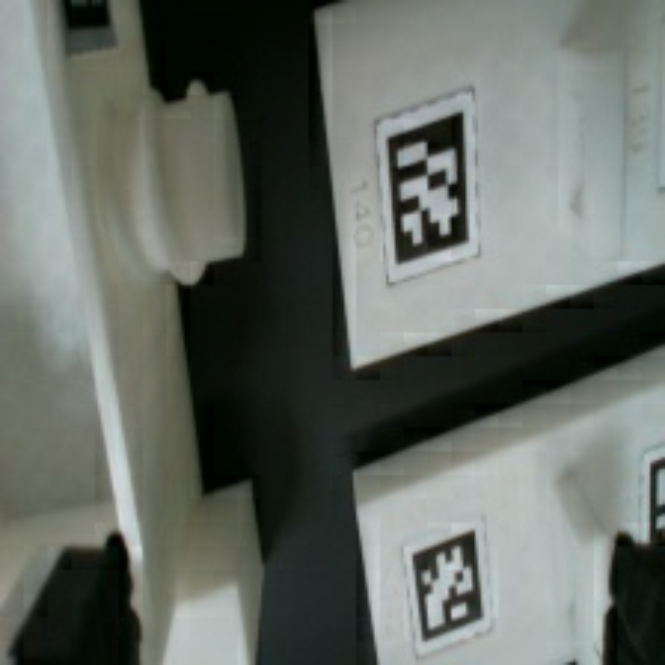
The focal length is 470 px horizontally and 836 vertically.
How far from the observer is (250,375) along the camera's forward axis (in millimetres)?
144

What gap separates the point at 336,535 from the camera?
15.7 cm

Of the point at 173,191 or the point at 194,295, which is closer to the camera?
the point at 173,191

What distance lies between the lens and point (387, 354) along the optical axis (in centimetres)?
13.1

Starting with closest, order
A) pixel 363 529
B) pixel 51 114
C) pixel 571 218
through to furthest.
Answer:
pixel 51 114 → pixel 571 218 → pixel 363 529

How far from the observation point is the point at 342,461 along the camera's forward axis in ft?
0.498

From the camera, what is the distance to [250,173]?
13.2 centimetres

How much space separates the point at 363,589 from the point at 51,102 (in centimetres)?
12.3

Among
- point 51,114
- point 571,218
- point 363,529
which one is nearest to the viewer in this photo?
point 51,114

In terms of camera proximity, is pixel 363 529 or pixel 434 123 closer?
pixel 434 123

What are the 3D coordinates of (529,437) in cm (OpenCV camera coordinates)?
(5.8, 1.9, 14.1)

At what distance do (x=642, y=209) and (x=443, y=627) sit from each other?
0.297 ft

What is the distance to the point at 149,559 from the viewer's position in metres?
0.106

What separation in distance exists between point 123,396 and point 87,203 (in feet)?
0.077

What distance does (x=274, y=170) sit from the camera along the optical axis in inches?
5.19

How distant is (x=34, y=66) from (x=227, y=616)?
0.312ft

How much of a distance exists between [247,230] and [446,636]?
0.317ft

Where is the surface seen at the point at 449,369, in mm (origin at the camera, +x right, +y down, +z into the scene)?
(35, 7, 147)

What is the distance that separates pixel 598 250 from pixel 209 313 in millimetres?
104

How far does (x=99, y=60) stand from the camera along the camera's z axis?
0.095 m

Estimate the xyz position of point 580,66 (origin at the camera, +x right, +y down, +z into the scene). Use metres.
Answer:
(0.056, -0.034, 0.108)

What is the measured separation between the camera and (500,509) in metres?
0.145

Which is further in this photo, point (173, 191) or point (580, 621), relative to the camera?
point (580, 621)
